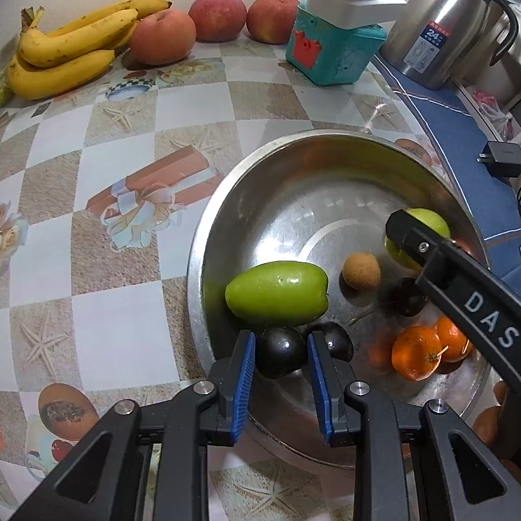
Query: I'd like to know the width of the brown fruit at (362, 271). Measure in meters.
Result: 0.026 m
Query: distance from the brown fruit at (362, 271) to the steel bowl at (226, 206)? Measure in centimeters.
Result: 9.0 cm
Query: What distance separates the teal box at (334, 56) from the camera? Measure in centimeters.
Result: 19.4 cm
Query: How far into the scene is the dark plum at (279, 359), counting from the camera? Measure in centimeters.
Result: 11.6 cm
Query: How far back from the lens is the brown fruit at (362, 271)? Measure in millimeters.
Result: 158 mm
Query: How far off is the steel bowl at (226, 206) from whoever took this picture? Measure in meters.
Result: 0.141 m
